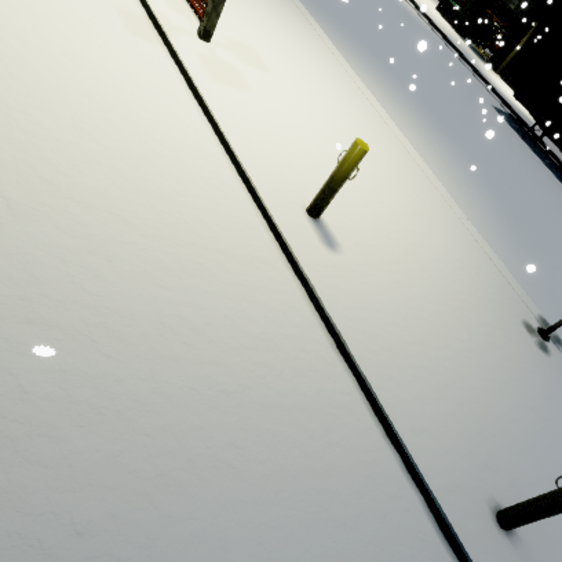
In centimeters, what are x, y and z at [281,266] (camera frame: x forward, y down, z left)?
(527, -15, -4)

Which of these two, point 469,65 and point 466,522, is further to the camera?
point 469,65

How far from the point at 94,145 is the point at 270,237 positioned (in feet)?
6.87

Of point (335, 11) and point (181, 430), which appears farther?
point (335, 11)

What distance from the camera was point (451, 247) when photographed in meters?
7.76

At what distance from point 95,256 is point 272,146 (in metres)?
3.47

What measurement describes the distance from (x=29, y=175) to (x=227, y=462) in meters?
3.13

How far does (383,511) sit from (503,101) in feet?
81.8

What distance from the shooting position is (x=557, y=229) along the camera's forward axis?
13.6m

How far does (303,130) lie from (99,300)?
503 cm

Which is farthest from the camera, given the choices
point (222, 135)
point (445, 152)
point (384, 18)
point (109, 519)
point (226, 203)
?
point (384, 18)

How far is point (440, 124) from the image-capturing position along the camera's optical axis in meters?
13.8

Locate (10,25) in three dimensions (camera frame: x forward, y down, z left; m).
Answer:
(5.69, -2.87, 3.03)

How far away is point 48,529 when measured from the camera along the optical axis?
8.64 ft

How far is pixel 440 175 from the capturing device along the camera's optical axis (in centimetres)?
1074

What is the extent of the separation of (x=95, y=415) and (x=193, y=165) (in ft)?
11.2

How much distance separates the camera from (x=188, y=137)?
238 inches

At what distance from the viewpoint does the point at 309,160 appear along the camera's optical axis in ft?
23.1

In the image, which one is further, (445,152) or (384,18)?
(384,18)

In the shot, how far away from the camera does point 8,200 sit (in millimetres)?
4057

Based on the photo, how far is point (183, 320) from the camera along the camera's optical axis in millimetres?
4099

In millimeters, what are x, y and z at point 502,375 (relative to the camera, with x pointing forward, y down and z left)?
(5886, 1351, -3168)

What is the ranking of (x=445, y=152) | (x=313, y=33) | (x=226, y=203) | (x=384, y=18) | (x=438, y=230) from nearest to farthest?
(x=226, y=203) < (x=438, y=230) < (x=313, y=33) < (x=445, y=152) < (x=384, y=18)
